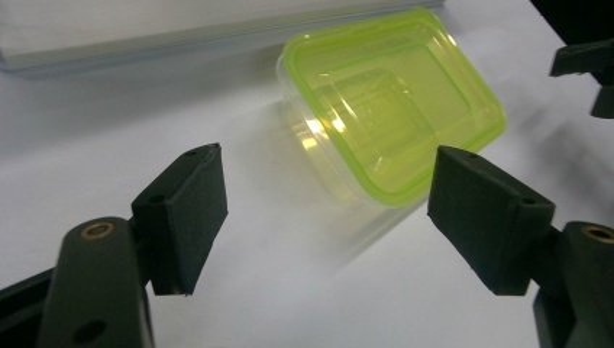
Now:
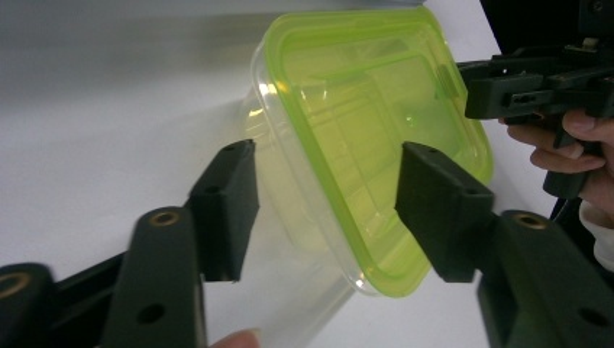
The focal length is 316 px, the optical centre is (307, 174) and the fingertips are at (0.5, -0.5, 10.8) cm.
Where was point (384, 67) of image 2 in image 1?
[390, 58]
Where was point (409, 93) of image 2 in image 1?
[416, 74]
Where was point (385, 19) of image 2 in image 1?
[381, 23]
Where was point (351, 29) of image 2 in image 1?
[350, 35]
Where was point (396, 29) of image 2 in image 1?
[393, 29]
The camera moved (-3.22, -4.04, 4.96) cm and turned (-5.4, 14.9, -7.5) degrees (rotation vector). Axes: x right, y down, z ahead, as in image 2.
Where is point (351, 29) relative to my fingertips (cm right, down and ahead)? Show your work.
Same point in image 1: (350, 35)
Lens distortion: small
Without the rotation = (350, 35) rotated by (5.4, -14.9, 7.5) degrees = (288, 1)
Shift in x = 288 - 351 = -63 px
Pixels from centre = 288 - 307 = -19 px
Depth = (focal length × move right - pixels from centre × move ahead) / shift = (316 × (-3.22) - (-19) × 4.96) / (-63) = (-1017.52 - (-94.24)) / (-63) = -923.28 / (-63) = 14.7 cm
Right of the camera = (x - centre x) × depth / focal length = (351 - 307) × 14.7 / 316 = 2.0 cm
Down from the camera = (y - centre y) × depth / focal length = (29 - 174) × 14.7 / 316 = -6.7 cm
From the fingertips = (right, down, depth) - fingertips = (2.0, -6.7, 14.7) - (0.5, -0.5, 10.8) = (1.5, -6.2, 3.9) cm
Between the fingers? no
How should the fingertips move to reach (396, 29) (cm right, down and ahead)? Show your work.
Same point in image 1: (393, 29)
Lens distortion: small
Without the rotation = (393, 29) rotated by (5.4, -14.9, 7.5) degrees = (331, 6)
Shift in x = 331 - 396 = -65 px
Pixels from centre = 331 - 307 = 24 px
Depth = (focal length × move right - pixels from centre × move ahead) / shift = (316 × (-3.22) - 24 × 4.96) / (-65) = (-1017.52 - 119.04) / (-65) = -1136.56 / (-65) = 17.5 cm
Right of the camera = (x - centre x) × depth / focal length = (396 - 307) × 17.5 / 316 = 4.9 cm
Down from the camera = (y - centre y) × depth / focal length = (29 - 174) × 17.5 / 316 = -8.0 cm
From the fingertips = (right, down, depth) - fingertips = (4.9, -8.0, 17.5) - (0.5, -0.5, 10.8) = (4.4, -7.5, 6.7) cm
Between the fingers? no
